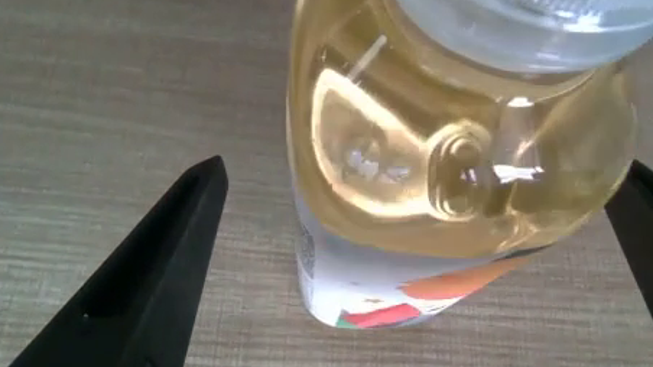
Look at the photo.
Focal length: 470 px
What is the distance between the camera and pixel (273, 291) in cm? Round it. About 20 centimetres
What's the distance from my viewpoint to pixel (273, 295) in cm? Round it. About 20 centimetres
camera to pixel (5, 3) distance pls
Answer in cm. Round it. About 26 centimetres
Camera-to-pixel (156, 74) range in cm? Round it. About 24 centimetres
